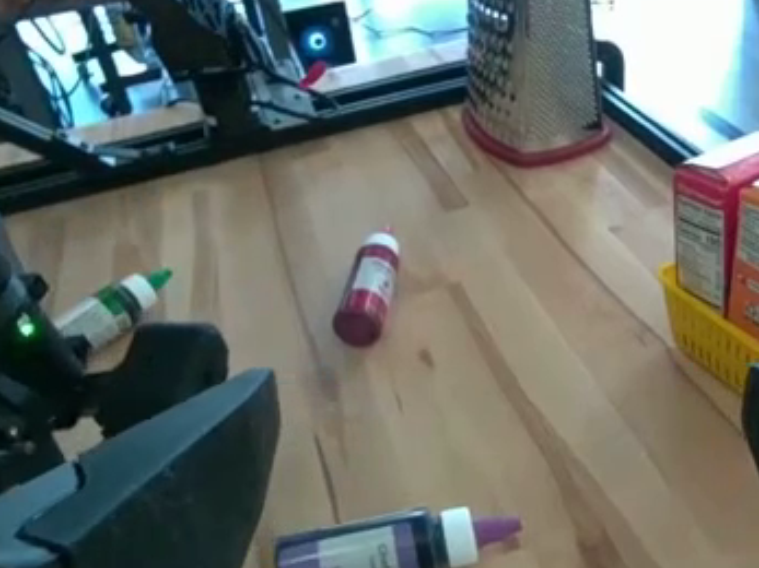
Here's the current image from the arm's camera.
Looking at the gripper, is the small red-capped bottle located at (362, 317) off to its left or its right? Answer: I'd say left.
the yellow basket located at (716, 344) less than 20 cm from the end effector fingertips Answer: no
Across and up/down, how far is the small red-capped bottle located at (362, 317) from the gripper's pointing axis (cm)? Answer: Move the gripper 7.8 cm to the left and 13.6 cm down.
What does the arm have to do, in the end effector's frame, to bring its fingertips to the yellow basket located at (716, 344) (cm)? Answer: The TCP reaches the yellow basket located at (716, 344) after a tool-frame translation of 13.8 cm to the right, 12.6 cm down and 28.3 cm forward.
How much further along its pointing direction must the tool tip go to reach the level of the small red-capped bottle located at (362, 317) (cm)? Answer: It's 34.4 cm.
